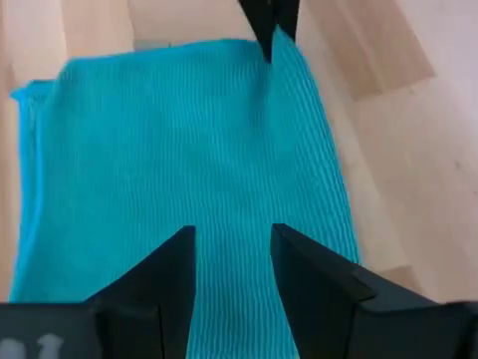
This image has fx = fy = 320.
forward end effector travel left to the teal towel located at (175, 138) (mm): 45
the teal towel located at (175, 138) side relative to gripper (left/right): left
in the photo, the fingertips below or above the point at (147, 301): above
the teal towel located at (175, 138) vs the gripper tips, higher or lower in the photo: higher
